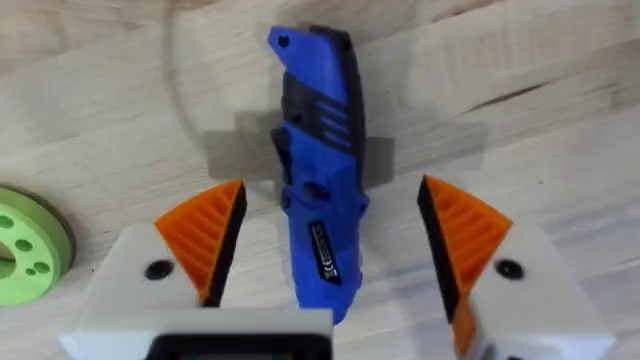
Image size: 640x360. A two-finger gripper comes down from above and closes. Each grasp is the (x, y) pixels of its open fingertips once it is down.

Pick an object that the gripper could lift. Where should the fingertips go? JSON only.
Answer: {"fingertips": [[263, 182], [378, 170]]}

